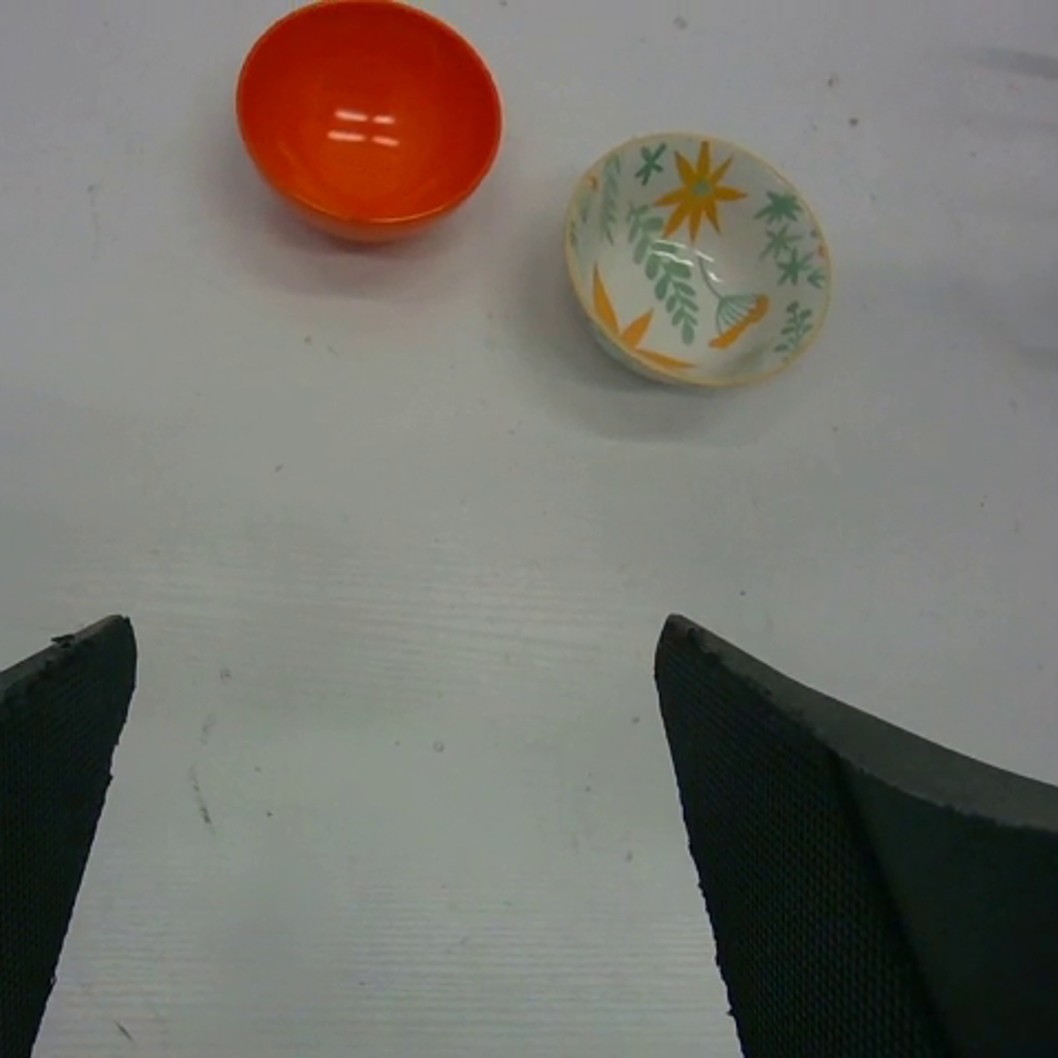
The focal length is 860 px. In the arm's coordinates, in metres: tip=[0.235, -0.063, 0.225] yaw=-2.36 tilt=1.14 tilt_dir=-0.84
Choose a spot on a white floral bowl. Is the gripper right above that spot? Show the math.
White floral bowl: at (697, 256)
Where the gripper would land: (342, 748)
Error right in the picture ≈ 0.165 m
Error up in the picture ≈ 0.233 m
Picture right, in the arm's axes = (cos(yaw), sin(yaw)) = (cos(-2.36), sin(-2.36)) = (-0.710, -0.704)
Picture up, in the arm's axes = (-sin(yaw), cos(yaw)) = (0.704, -0.710)
Move = error right * picture right + error up * picture up = 0.165 * (-0.710, -0.704) + 0.233 * (0.704, -0.710) = (0.047, -0.282) m
Goal = tip + move = (0.235, -0.063) + (0.047, -0.282) = (0.282, -0.345) m
Distance to move = sqrt(0.047^2 + (-0.282)^2) = 0.286 m
Lined up (within 0.02 m)? 0.286 >= 0.02, so no
